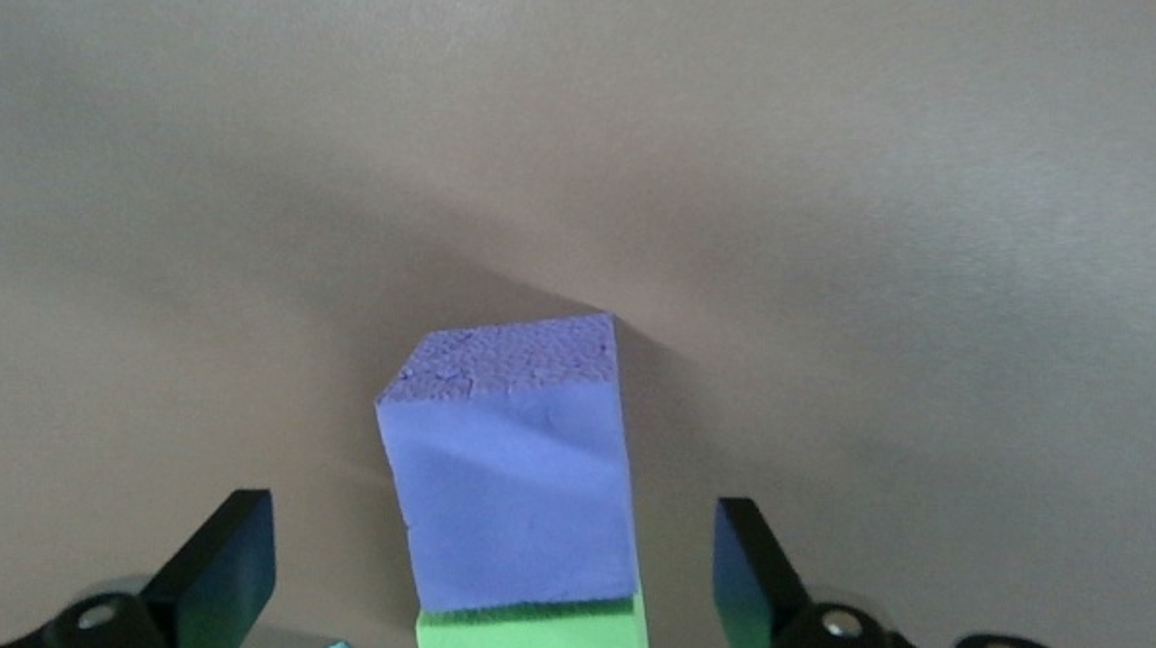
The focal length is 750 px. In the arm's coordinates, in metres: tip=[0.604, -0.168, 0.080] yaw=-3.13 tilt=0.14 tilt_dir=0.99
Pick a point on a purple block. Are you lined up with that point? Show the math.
Purple block: at (500, 418)
Going straight down, the gripper lands at: (510, 473)
Gap right in the image ≈ -0.002 m
Gap up in the image ≈ 0.015 m
Image right, in the arm's axes = (cos(yaw), sin(yaw)) = (cos(-3.13), sin(-3.13)) = (-1.000, -0.012)
Image up, in the arm's axes = (-sin(yaw), cos(yaw)) = (0.012, -1.000)
Move = gap right * image right + gap up * image up = -0.002 * (-1.000, -0.012) + 0.015 * (0.012, -1.000) = (0.002, -0.015) m
Target = tip + move = (0.604, -0.168) + (0.002, -0.015) = (0.606, -0.183) m
Length of the move = sqrt(0.002^2 + (-0.015)^2) = 0.015 m
Lined up (within 0.02 m)? 0.015 < 0.02, so yes
